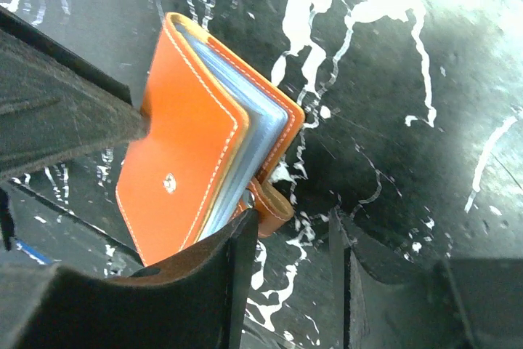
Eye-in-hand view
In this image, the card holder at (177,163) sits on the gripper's left.
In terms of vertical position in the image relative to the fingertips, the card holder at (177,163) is further up.
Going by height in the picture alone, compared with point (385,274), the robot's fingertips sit higher.
